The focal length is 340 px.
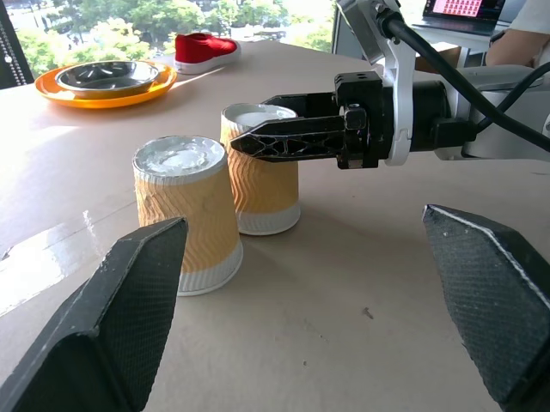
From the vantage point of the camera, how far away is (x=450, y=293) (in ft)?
0.291

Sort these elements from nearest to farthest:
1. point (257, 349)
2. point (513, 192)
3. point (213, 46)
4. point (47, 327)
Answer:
point (47, 327) < point (257, 349) < point (513, 192) < point (213, 46)

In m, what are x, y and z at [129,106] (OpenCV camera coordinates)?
(-0.211, -0.146, 0.487)

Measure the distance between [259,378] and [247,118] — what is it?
0.570 ft

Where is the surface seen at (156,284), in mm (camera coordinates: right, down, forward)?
(-27, 18, 77)

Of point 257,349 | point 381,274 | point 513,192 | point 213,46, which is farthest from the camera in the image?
point 213,46

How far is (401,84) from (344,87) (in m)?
0.034

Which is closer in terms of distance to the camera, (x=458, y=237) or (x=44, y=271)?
(x=458, y=237)

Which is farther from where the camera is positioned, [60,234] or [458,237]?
[60,234]

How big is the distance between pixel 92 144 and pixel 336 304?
332 millimetres

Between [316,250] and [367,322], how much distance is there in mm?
69

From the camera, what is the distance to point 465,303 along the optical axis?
81 mm

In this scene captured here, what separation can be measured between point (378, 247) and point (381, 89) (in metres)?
0.122

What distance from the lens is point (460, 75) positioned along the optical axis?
0.179 m

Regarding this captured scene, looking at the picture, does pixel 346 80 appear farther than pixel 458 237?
Yes

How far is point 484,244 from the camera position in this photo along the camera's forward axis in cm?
7.4

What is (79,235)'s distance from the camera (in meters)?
0.268

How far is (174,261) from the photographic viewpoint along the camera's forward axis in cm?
8.9

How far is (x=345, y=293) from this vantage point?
23.4 centimetres

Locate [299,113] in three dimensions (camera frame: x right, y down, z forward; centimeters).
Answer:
(2.0, -7.8, 28.2)

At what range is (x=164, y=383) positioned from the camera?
0.179 m

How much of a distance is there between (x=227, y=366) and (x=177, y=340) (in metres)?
0.034

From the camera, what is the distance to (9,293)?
22.1 centimetres
